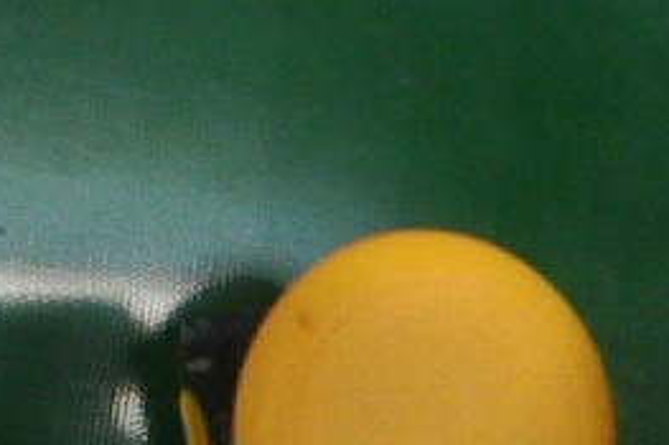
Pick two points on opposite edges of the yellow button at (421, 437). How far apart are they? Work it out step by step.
Physical span ≈ 3.9 cm
Edges: (235, 437), (614, 437)
Span in the image = 614 - 235 = 379 px
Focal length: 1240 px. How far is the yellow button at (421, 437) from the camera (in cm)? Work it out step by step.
Distance from the camera = focal length * physical span / span in the image = 1240 * 3.9 / 379 = 12.8 cm
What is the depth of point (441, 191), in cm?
20.4
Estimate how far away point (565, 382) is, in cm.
12.7
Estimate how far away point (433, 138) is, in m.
0.21
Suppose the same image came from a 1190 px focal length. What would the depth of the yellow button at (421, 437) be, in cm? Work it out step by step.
Distance from the camera = focal length * physical span / span in the image = 1190 * 3.9 / 379 = 12.2 cm
